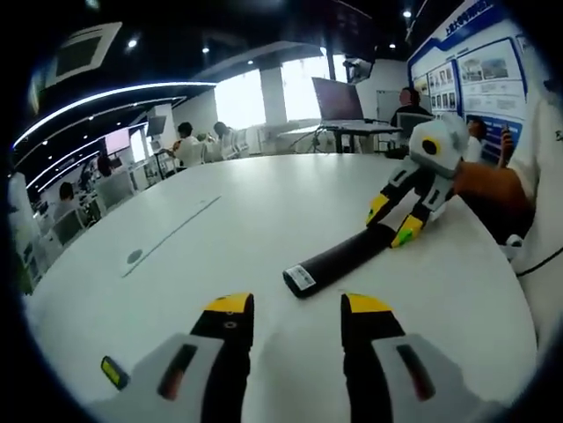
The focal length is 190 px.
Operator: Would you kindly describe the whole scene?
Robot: This is a wide-angle view across a white table in a busy indoor workspace, with gripper fingers in the foreground and another gripper at the right by a dark, elongated object. In the background, people are seated near desks and screens, with bright windows behind them. Blue and white display panels cover the wall on the right.
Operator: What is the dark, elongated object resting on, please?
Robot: On the white table.
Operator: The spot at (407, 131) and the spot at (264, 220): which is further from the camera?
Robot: Looks like the spot at (407, 131).
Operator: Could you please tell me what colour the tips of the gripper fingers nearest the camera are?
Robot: The tips of the nearest gripper fingers are yellow.
